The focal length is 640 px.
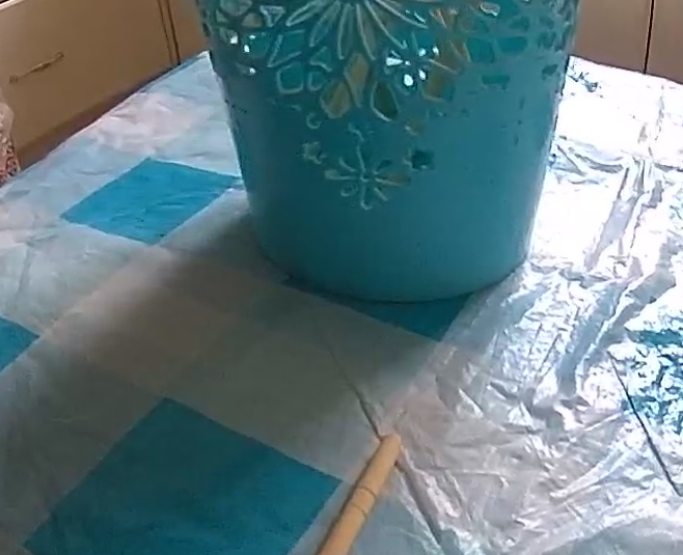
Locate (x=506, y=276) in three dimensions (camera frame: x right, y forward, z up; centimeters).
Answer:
(5.3, 20.4, 0.2)

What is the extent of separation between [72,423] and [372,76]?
0.385 feet

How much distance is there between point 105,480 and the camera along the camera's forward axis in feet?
0.463

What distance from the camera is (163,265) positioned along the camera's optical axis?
0.215 meters

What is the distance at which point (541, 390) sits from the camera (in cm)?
16.3

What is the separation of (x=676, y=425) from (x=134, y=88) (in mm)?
1537

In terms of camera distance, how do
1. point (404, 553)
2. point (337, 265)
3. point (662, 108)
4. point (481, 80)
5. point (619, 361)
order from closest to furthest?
point (404, 553)
point (481, 80)
point (619, 361)
point (337, 265)
point (662, 108)

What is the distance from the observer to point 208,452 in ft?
0.488

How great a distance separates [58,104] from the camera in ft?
4.250

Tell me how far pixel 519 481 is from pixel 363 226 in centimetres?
8.1

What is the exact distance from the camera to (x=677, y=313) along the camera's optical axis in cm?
18.8

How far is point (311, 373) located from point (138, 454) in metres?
0.051

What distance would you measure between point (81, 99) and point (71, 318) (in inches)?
52.55

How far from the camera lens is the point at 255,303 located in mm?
196

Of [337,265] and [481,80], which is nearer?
[481,80]

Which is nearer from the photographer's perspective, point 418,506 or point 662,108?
point 418,506

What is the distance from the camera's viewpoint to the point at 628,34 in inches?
38.26

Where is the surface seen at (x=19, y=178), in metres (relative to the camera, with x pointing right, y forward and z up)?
(-0.149, 0.275, 0.054)

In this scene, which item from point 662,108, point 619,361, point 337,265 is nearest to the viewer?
point 619,361

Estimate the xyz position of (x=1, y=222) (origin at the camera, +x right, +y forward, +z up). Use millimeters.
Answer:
(-143, 246, 30)

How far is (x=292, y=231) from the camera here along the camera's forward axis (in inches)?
7.64

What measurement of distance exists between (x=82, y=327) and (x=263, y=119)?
0.280ft

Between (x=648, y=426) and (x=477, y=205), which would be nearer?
(x=648, y=426)
